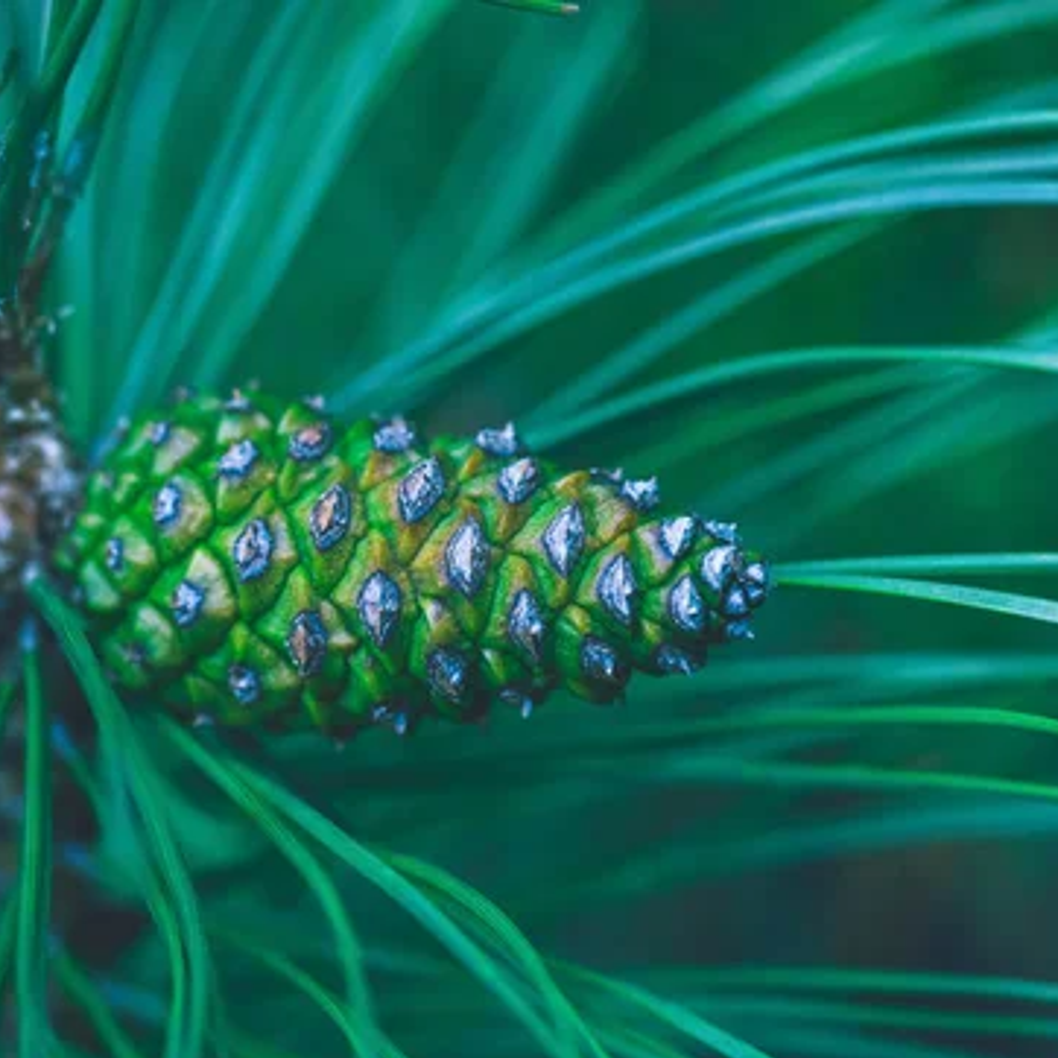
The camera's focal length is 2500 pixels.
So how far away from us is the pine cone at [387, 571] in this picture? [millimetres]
Roughly 188 millimetres from the viewpoint.
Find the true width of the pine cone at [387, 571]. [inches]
About 0.9 inches.
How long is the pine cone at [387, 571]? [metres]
My estimate is 0.053 metres.
